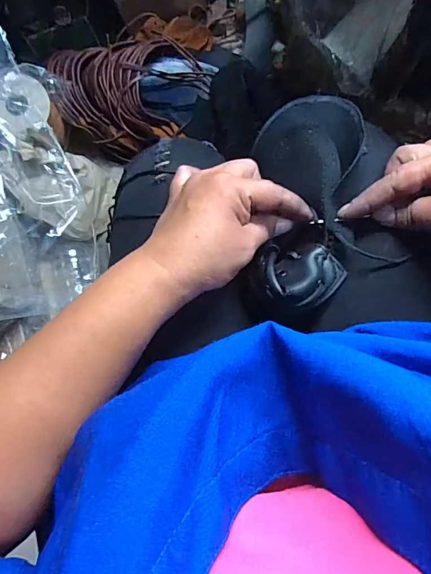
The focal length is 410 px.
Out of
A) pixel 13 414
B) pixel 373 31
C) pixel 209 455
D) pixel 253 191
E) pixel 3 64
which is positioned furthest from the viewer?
pixel 3 64

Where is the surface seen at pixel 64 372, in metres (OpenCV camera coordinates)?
(-0.086, 0.049, 0.229)

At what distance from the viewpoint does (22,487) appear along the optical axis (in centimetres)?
20.5

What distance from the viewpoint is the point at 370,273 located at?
12.21 inches

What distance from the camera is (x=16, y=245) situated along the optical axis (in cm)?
56.0

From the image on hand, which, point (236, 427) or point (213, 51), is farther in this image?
point (213, 51)

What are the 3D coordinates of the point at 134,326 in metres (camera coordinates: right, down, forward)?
(-0.049, 0.024, 0.245)

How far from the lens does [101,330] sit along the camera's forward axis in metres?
0.237

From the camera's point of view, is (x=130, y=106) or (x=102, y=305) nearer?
(x=102, y=305)

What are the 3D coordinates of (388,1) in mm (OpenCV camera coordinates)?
(175, -288, 410)

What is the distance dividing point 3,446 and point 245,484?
0.413 ft

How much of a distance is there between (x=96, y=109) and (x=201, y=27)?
24.6cm

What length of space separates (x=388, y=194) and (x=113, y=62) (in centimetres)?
61.3

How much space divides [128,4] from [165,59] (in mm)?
122

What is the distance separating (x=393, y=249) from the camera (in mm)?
302

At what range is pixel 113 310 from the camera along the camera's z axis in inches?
9.50

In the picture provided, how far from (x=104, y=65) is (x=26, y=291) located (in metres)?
0.430

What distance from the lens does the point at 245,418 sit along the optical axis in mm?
167

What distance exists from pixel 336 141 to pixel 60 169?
0.330 metres

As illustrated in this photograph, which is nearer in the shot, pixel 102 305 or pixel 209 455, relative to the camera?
pixel 209 455

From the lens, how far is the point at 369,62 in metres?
0.430

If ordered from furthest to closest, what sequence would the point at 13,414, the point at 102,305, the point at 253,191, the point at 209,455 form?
the point at 253,191
the point at 102,305
the point at 13,414
the point at 209,455

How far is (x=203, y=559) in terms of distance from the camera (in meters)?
0.140
